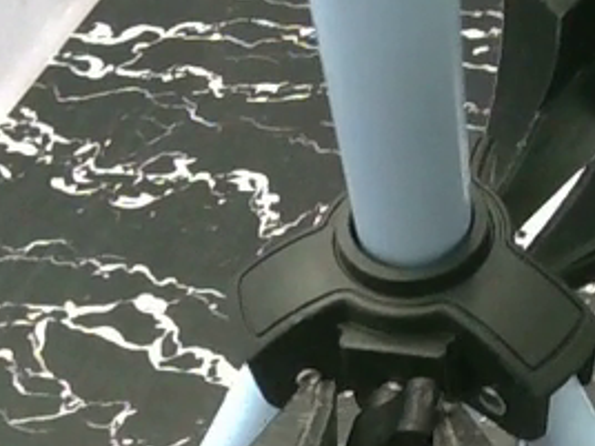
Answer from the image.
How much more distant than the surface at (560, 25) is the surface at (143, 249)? By about 14 inches.
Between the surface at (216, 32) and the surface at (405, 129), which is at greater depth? The more distant is the surface at (216, 32).
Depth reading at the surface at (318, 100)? I'd estimate 24 inches.
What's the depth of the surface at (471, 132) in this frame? Roughly 22 inches from the viewpoint.
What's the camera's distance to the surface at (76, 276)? It's 21 inches away.
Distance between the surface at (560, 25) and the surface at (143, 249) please I get 15 inches.
